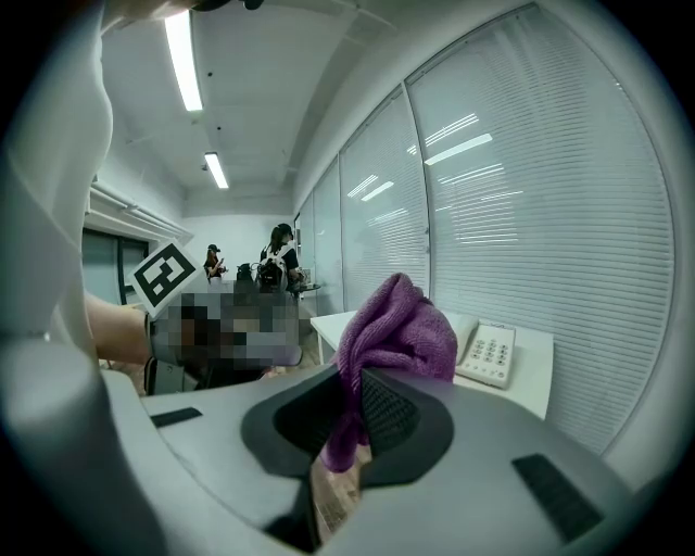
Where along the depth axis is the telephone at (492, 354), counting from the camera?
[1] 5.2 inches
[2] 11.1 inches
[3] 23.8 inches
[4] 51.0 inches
2
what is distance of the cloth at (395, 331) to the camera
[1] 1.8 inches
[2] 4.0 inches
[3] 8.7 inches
2
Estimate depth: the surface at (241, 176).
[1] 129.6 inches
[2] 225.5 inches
1
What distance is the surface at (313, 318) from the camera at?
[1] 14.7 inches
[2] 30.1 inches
2
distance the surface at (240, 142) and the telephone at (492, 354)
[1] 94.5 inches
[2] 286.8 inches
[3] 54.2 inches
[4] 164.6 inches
4
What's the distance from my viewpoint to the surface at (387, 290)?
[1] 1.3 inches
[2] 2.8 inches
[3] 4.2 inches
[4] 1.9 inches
3
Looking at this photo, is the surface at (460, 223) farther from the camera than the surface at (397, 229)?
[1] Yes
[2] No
2
